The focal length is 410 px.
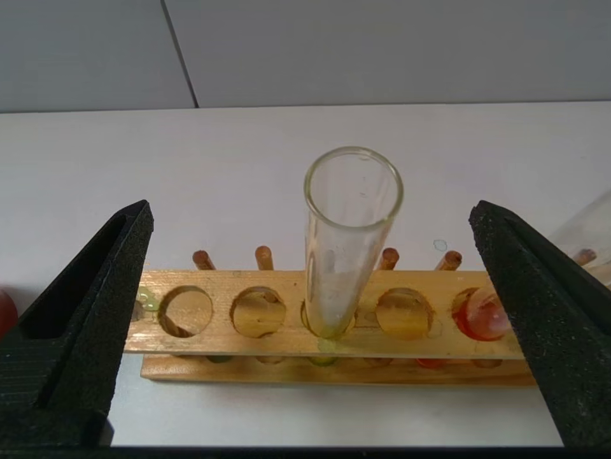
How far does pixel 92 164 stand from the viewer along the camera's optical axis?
325 millimetres

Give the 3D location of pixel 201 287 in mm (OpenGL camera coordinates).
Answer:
(-47, -26, -182)

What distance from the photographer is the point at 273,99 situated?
34.6cm

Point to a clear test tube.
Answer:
(349, 235)

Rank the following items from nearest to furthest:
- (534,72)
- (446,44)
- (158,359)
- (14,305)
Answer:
(158,359) → (14,305) → (446,44) → (534,72)

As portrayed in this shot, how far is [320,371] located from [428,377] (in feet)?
0.199

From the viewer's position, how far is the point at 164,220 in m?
0.300

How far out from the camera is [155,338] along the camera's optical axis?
169mm

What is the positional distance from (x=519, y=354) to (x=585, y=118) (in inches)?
10.51

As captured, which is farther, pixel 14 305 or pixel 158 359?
pixel 14 305

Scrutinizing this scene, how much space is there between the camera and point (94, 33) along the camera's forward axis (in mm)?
282

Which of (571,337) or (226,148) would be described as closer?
(571,337)

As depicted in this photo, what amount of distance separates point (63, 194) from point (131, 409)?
0.177 meters

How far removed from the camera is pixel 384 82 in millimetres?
335

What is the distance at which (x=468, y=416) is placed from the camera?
238 millimetres

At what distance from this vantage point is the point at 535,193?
313 mm

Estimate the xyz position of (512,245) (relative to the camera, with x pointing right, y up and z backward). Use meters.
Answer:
(0.050, -0.004, -0.104)

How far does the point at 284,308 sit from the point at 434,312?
0.064 meters
